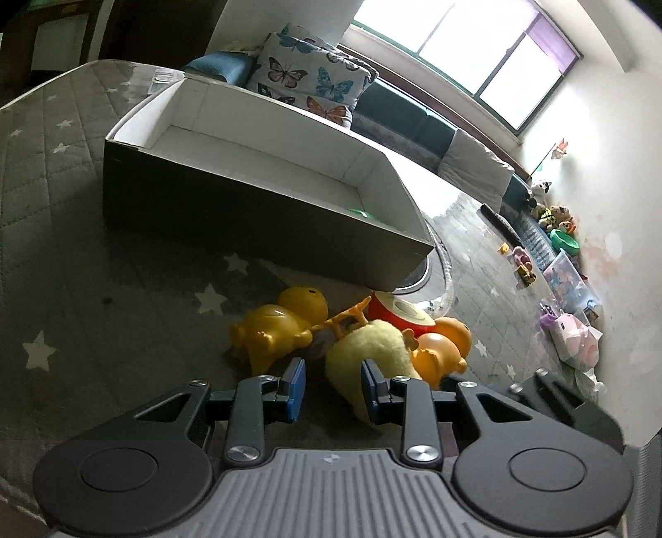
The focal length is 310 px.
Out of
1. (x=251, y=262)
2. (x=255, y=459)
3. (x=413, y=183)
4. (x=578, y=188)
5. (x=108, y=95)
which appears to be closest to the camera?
(x=255, y=459)

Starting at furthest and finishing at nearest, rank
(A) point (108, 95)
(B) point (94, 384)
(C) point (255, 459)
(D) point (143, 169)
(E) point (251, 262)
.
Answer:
(A) point (108, 95), (E) point (251, 262), (D) point (143, 169), (B) point (94, 384), (C) point (255, 459)

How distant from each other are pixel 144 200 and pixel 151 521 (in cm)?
20.3

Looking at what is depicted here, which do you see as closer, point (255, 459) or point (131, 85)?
point (255, 459)

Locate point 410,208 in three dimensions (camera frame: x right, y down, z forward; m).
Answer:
(0.080, -0.085, 0.301)

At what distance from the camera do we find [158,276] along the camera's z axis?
0.191 meters

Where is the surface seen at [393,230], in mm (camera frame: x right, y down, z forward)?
(49, -49, 237)

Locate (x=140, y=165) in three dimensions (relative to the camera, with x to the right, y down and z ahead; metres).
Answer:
(-0.122, -0.081, 0.158)

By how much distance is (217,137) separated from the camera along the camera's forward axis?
0.319 meters

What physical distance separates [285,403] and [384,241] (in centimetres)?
17.2

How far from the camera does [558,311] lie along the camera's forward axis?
0.515m

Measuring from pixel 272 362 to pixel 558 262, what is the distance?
2134 mm

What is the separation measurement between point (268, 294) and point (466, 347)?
16.9 centimetres

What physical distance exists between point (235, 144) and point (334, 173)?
13.3cm

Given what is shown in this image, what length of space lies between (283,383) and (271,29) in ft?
5.699

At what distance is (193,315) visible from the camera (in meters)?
0.188

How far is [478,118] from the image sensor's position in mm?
2153

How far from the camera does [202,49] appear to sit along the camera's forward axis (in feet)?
4.322

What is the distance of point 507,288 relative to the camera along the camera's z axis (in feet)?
1.557

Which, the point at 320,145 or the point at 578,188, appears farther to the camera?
the point at 578,188

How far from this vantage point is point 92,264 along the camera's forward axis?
167 mm

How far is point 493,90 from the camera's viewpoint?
2095 mm

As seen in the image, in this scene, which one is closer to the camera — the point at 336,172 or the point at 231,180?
the point at 231,180
